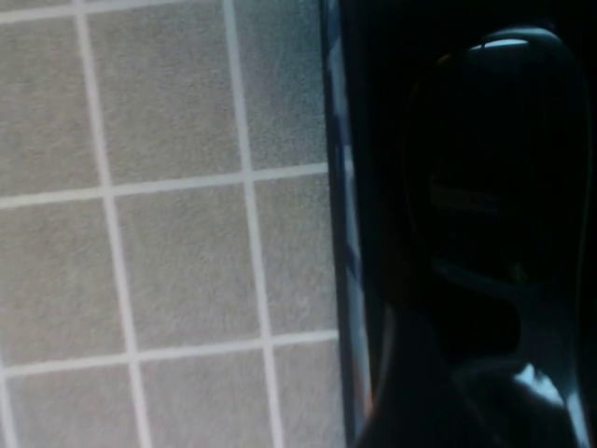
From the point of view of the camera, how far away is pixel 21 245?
0.520 ft

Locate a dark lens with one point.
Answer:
[486,177]

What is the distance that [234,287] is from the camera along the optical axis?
6.36 inches

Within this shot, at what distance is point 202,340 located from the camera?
0.164 meters

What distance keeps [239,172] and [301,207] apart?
0.066ft

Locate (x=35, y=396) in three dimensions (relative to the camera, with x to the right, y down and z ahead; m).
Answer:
(-0.074, 0.048, 0.165)

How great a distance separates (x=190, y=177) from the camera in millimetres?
156

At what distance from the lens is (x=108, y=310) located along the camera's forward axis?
16.2 centimetres

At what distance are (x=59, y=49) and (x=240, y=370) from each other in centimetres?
10.2

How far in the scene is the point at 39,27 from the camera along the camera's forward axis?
0.150m

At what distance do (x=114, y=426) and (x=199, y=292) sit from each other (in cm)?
4.8

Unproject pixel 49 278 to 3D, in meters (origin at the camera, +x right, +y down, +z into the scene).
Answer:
(-0.068, 0.014, 0.160)

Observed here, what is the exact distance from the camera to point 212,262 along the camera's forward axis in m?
0.160

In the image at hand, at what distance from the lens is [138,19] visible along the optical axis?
150 mm

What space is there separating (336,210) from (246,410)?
6.6 centimetres
